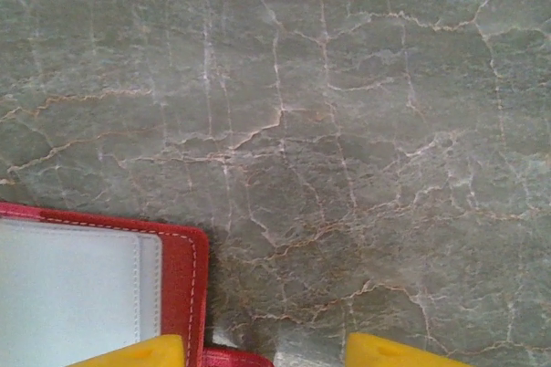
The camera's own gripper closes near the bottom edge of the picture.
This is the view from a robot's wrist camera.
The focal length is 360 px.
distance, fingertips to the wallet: 0.06 m
